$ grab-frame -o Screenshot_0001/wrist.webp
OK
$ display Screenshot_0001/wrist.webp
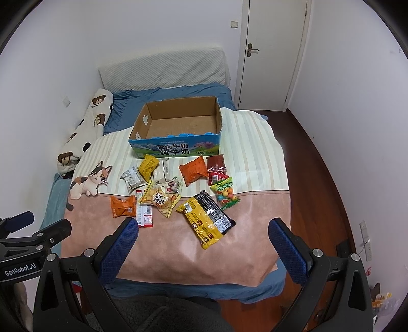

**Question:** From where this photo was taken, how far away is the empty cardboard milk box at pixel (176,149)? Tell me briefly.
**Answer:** About 19.5 inches.

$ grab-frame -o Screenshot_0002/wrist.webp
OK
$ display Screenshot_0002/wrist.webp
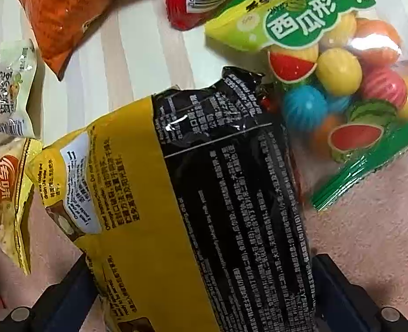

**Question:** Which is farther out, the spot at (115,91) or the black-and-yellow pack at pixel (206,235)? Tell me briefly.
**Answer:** the spot at (115,91)

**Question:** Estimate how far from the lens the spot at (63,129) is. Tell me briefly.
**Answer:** Somewhere near 4.8 inches.

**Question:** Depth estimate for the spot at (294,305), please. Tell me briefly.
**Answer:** Estimated at 3.0 inches.

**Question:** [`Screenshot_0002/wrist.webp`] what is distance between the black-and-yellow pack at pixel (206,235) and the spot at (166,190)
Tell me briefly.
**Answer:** roughly 0.7 inches

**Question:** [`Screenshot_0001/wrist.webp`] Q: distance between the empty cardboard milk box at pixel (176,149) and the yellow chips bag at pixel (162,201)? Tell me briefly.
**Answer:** Estimated: 6.7 inches.

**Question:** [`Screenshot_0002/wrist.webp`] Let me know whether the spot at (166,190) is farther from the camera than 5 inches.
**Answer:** No.

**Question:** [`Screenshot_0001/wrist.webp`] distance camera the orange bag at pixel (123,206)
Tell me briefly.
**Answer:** 16.7 inches, roughly.

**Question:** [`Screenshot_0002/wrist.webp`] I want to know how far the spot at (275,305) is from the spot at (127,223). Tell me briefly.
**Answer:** Approximately 2.1 inches.

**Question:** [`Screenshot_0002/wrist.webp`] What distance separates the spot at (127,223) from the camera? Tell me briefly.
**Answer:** The spot at (127,223) sits about 3.2 inches away.

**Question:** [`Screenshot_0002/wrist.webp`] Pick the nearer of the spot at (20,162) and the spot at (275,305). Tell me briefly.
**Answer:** The spot at (275,305) is closer.

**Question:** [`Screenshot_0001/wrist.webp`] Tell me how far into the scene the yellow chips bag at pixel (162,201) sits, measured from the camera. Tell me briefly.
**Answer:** Roughly 17.1 inches from the viewpoint.

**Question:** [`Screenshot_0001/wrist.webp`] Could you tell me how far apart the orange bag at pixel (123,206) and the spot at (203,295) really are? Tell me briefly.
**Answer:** Around 17.9 inches.

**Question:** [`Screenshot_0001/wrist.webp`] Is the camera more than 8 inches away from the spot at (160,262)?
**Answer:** Yes.

